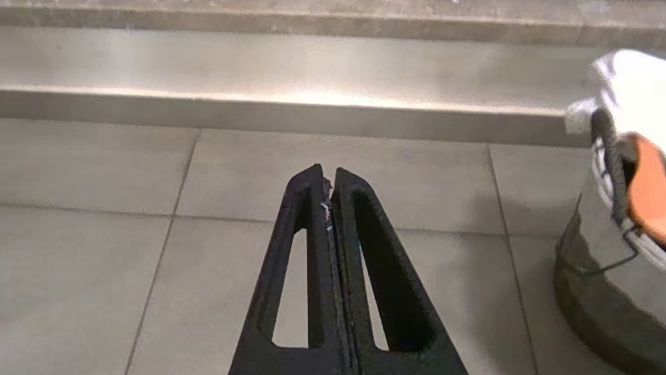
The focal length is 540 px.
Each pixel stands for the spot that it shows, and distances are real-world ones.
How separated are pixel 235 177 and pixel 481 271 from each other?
0.469 metres

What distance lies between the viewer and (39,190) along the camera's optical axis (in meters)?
0.984

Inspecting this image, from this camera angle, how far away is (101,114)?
110.2 centimetres

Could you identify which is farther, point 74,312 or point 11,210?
point 11,210

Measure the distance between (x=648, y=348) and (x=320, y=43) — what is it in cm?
67.8

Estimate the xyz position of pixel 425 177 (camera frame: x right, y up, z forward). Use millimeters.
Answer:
(170, 19, 1054)

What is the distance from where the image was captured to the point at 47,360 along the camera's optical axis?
0.764 metres

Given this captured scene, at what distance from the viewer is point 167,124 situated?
3.653 ft

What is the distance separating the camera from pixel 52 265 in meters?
0.875

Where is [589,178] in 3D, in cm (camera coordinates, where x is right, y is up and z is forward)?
(30.1, 1.0, 67.8)

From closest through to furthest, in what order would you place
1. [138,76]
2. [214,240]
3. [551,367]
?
[551,367] < [214,240] < [138,76]

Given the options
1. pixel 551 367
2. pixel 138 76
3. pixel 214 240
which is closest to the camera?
pixel 551 367

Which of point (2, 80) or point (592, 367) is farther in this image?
point (2, 80)

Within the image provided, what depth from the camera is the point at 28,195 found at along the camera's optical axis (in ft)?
3.193

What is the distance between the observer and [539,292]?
35.15 inches

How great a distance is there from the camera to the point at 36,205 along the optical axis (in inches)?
37.75

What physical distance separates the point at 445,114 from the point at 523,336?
443 mm

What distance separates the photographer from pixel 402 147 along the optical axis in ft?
3.623

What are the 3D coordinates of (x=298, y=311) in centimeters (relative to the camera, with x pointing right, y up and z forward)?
(-5.5, -19.0, 83.6)

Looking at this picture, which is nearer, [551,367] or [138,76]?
[551,367]

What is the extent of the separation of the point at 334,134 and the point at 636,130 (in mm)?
583

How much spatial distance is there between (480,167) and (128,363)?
2.355 feet

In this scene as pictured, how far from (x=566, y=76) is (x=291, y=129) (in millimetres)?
514
